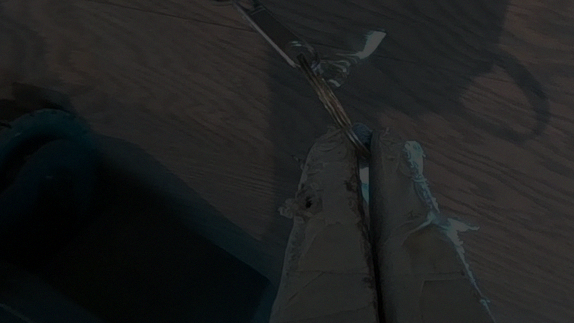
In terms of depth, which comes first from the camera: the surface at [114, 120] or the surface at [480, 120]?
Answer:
surface at [480, 120]
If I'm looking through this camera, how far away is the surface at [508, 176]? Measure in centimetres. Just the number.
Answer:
33.4
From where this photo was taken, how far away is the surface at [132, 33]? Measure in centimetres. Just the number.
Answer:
36.8
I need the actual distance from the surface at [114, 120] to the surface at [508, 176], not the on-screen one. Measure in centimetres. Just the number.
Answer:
34.8
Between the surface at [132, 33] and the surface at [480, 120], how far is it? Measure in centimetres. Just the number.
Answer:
26.7
